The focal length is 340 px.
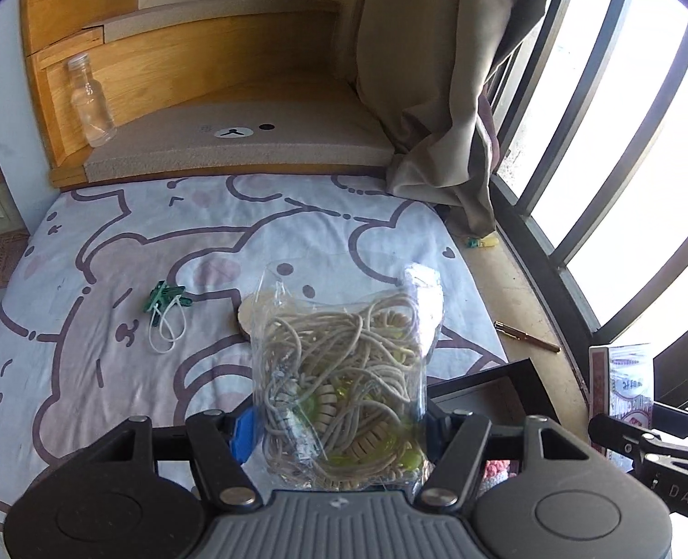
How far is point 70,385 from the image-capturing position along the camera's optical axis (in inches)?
10.38

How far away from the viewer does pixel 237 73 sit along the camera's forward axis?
0.683m

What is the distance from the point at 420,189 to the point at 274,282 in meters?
0.324

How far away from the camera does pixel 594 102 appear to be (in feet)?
1.180

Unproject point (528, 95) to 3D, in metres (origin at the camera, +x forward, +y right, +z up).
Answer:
(0.482, 0.328, 0.340)

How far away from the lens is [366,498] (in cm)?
5.7

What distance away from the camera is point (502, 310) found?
1.728 ft

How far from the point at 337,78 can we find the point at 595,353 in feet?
2.966

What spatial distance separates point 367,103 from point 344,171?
208 millimetres

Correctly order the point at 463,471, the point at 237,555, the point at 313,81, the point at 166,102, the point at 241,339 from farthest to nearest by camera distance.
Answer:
the point at 313,81 > the point at 166,102 > the point at 241,339 > the point at 463,471 > the point at 237,555

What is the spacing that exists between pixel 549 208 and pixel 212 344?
0.548 metres

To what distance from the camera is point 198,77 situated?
601 mm

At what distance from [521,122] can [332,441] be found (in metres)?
0.641

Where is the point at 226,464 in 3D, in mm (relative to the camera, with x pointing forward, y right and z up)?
(67, -27, -42)

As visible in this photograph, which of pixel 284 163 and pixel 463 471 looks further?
pixel 284 163

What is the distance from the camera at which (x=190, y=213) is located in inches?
18.17

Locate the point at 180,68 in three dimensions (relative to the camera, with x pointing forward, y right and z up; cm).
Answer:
(54.7, -32.9, 44.7)

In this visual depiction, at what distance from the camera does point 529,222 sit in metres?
0.525

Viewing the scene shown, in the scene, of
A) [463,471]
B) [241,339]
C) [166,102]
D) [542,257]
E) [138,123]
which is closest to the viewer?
[463,471]

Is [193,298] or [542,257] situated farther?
[542,257]

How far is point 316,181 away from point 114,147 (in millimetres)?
368

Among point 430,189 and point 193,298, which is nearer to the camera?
point 193,298

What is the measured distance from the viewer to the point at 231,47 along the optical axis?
0.613 m
